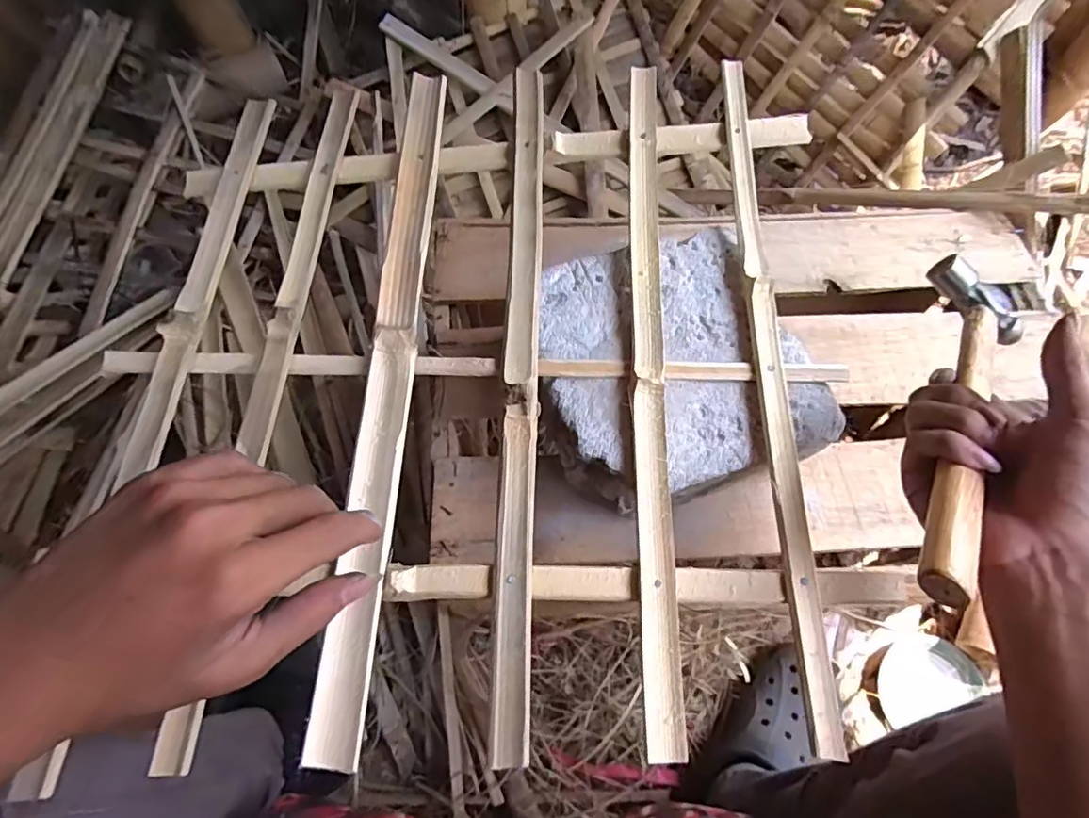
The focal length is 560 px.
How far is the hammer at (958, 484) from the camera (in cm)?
32.5
